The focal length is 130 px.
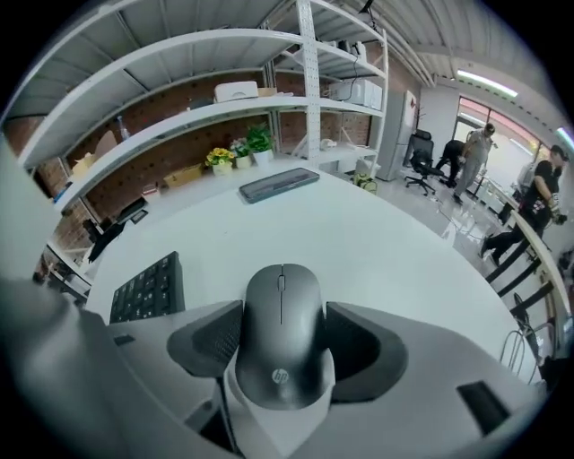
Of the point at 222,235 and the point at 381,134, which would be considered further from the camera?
the point at 381,134

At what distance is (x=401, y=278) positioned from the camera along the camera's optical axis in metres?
0.123

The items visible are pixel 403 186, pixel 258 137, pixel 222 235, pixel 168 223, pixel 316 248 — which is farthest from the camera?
pixel 403 186

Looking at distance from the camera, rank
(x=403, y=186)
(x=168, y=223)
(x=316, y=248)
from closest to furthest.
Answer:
(x=316, y=248)
(x=168, y=223)
(x=403, y=186)

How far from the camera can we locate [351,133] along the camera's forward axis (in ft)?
5.528

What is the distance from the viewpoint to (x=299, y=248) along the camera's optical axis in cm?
16.7

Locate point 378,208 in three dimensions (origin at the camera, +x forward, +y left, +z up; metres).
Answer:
(0.210, -0.166, 0.050)

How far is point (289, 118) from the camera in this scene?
1.211 metres

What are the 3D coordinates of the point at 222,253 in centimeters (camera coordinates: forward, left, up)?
(17.1, 8.2, -2.2)

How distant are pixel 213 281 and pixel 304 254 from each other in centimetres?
11.1

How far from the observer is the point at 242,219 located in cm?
21.8

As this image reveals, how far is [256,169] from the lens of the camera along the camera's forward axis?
2.877 ft

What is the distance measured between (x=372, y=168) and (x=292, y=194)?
1.711 meters

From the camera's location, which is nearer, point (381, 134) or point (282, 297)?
point (282, 297)

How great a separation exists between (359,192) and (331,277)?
0.203 meters

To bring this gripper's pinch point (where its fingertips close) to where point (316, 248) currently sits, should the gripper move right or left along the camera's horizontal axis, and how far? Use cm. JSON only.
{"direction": "right", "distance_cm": 4.5}

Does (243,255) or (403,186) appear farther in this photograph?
(403,186)

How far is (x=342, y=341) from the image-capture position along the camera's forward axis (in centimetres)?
6.8

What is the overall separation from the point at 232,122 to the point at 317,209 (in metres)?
1.335

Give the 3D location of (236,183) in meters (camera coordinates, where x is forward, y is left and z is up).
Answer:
(0.765, 0.293, 0.323)

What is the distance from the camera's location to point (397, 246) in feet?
0.503

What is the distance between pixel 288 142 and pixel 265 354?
5.782 feet

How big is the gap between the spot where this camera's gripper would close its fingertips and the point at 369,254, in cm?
12.3

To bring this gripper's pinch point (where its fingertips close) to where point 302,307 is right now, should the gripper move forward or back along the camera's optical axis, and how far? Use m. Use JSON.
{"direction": "back", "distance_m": 0.020}

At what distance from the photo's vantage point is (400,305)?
103mm

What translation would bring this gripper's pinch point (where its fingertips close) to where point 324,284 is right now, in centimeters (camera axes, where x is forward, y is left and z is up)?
(2.6, -4.7, 0.4)
